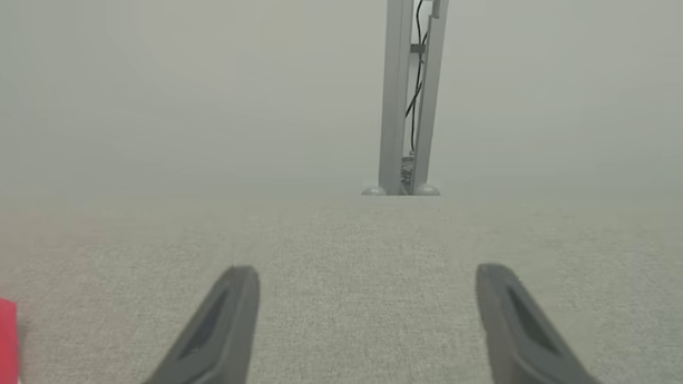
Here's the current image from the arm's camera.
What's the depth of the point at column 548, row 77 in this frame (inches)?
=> 28.4 in
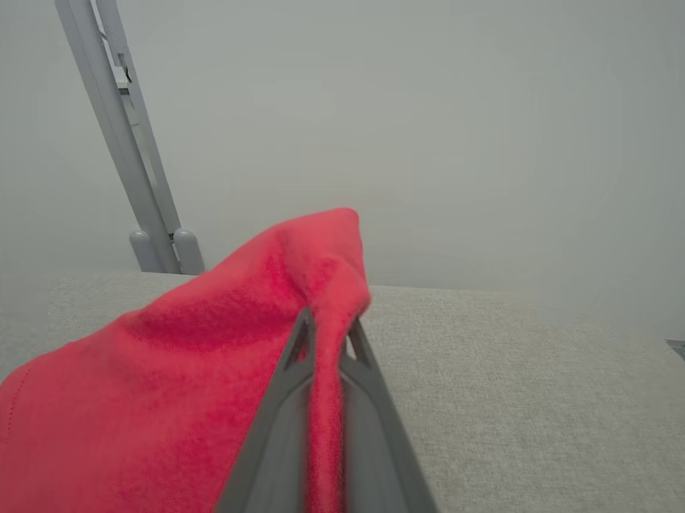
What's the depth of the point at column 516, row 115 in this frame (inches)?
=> 17.9 in
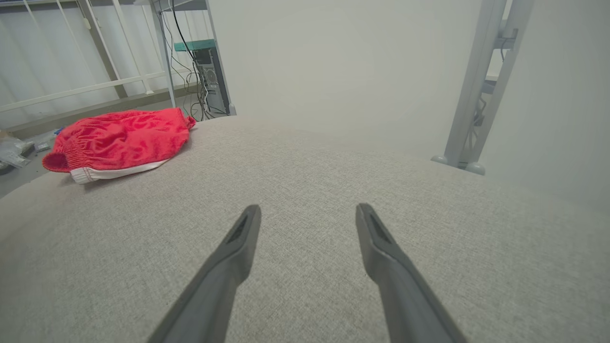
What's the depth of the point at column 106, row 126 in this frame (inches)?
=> 13.2 in
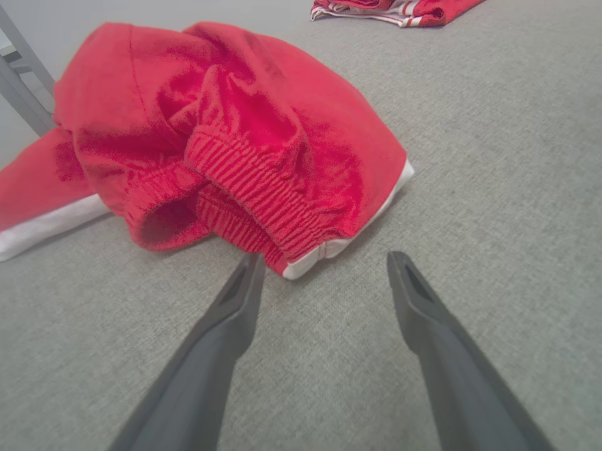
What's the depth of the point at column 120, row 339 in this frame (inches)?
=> 4.7 in
